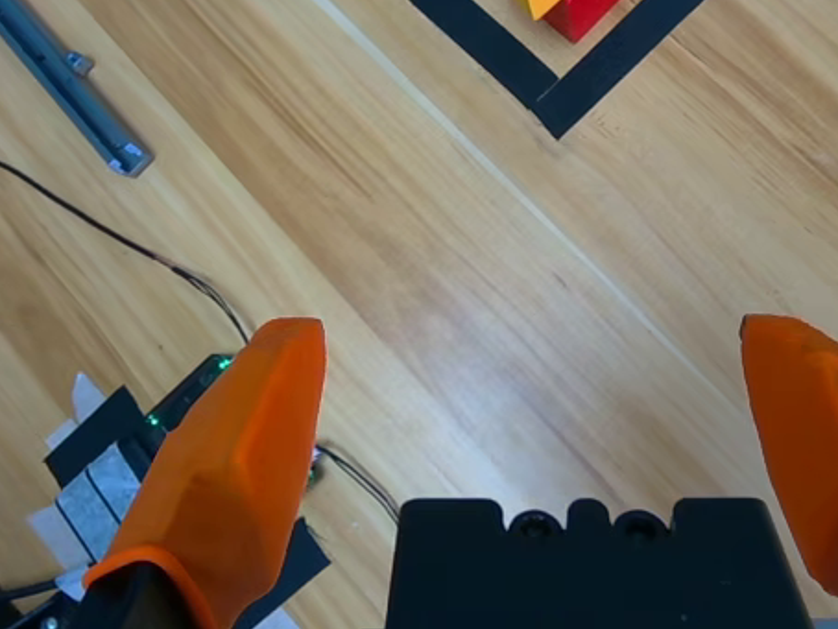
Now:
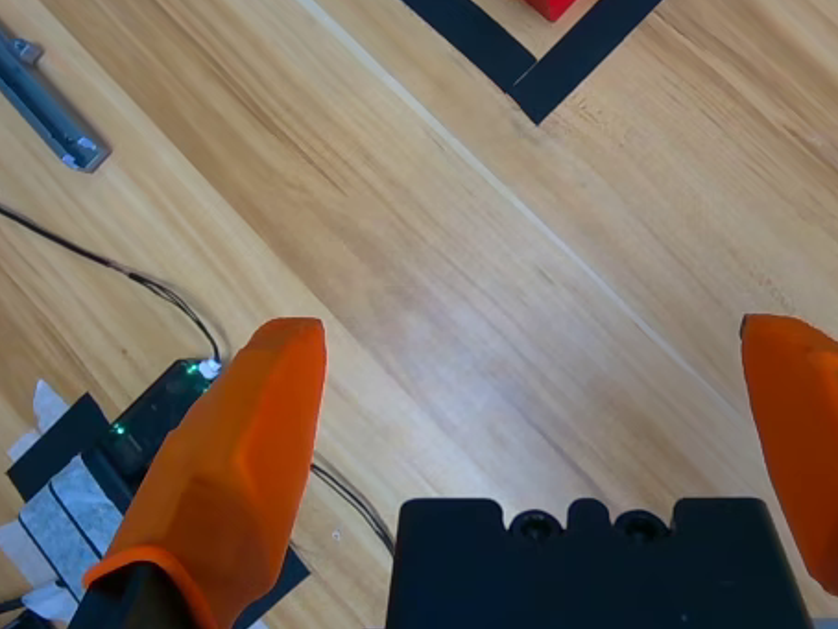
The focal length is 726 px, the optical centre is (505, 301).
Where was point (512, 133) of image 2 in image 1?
[533, 147]
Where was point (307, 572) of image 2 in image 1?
[327, 561]
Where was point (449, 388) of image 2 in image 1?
[468, 387]
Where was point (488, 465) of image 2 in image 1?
[503, 462]
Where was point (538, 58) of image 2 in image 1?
[559, 76]
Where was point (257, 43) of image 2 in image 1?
[295, 59]
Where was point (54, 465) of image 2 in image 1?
[90, 453]
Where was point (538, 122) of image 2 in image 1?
[558, 137]
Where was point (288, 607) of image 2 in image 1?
[308, 595]
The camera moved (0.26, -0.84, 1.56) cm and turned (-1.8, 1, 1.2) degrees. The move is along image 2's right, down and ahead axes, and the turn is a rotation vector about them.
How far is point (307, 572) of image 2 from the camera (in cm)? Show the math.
In image 1: (327, 561)
Lens distortion: small
Corrected for the turn = (327, 561) rotated by (1.8, -1, -1.2) degrees = (321, 540)
Shift in y = 540 - 572 = -32 px
Pixels from centre = 540 - 301 = 239 px
Depth = (focal length * move down - pixels from centre * move ahead) / shift = (726 * (-0.84) - 239 * 1.56) / (-32) = (-609.84 - 372.84) / (-32) = -982.68 / (-32) = 30.7 cm
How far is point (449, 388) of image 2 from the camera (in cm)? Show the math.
In image 1: (468, 387)
Lens distortion: small
Corrected for the turn = (468, 387) rotated by (1.8, -1, -1.2) degrees = (457, 365)
Shift in y = 365 - 388 = -23 px
Pixels from centre = 365 - 301 = 64 px
Depth = (focal length * move down - pixels from centre * move ahead) / shift = (726 * (-0.84) - 64 * 1.56) / (-23) = (-609.84 - 99.84) / (-23) = -709.68 / (-23) = 30.9 cm
